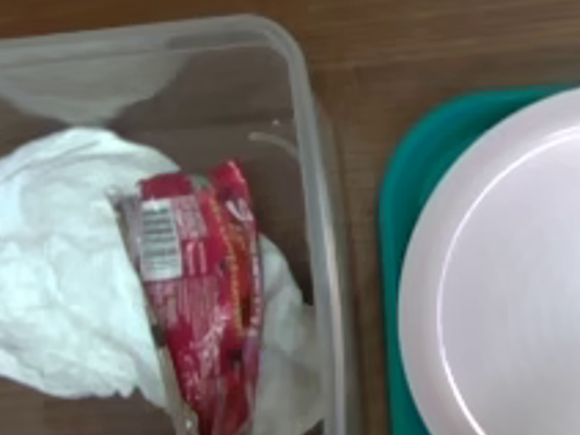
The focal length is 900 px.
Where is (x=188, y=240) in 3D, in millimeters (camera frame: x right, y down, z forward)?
(-38, 10, 372)

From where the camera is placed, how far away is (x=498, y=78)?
38.5 cm

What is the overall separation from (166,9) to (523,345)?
0.22 meters

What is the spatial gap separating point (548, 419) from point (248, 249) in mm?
142

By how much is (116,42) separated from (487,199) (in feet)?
0.51

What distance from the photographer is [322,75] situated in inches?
16.01

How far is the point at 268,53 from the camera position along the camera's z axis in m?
0.32

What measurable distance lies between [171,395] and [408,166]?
0.13 meters

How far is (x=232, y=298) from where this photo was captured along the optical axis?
36.8cm

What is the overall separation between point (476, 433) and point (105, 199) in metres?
0.18

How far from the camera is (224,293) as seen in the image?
0.37 meters

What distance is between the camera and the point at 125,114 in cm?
40.7

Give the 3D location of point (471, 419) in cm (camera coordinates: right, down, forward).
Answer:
(7.5, 8.5, 36.4)

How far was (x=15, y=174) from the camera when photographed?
40.7 cm

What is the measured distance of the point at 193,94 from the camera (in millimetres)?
386

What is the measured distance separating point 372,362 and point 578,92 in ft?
0.47

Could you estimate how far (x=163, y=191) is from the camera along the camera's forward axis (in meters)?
0.38

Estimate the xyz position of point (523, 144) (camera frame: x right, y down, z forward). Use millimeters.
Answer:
(97, -31, 364)
